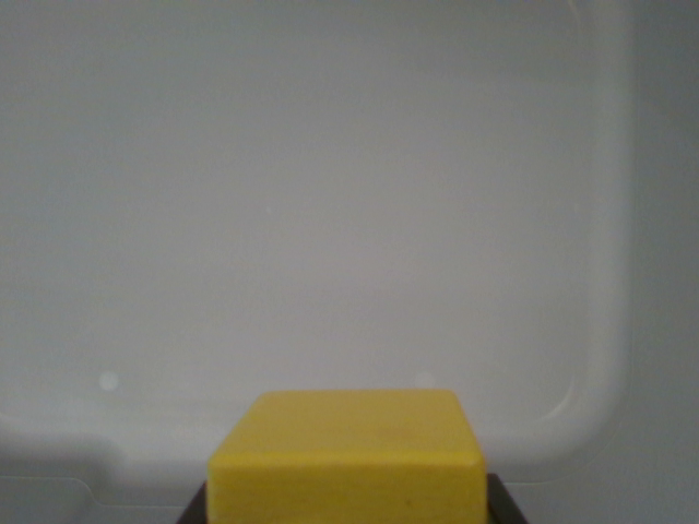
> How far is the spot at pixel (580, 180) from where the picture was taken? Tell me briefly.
I'd estimate 49.8 centimeters.
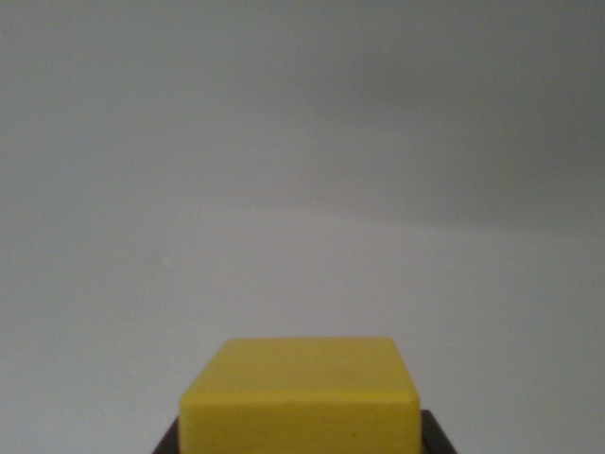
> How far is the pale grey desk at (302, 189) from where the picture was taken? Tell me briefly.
I'd estimate 29.1 centimeters.
